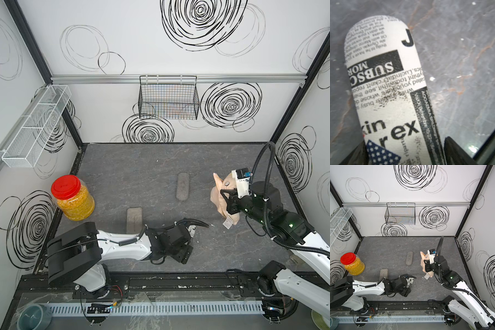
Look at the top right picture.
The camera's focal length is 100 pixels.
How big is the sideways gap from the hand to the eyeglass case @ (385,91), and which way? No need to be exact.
0.02 meters left
